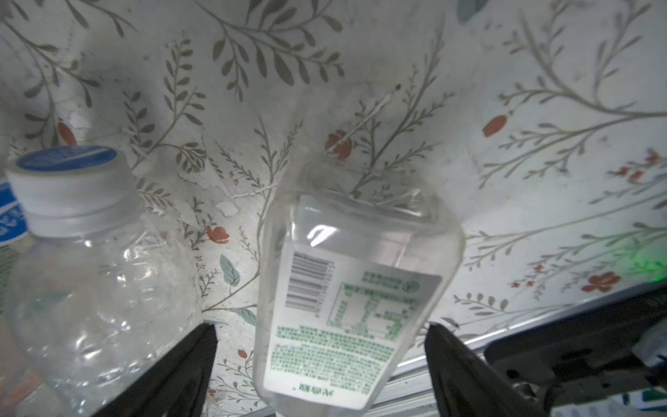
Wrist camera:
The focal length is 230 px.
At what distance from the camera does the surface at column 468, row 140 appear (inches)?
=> 3.7in
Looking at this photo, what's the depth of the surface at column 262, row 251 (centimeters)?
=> 13.2cm
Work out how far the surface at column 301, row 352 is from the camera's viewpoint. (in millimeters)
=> 101mm
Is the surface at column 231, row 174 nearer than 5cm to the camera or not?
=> nope
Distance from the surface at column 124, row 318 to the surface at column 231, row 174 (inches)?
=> 2.6in
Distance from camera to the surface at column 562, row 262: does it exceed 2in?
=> yep
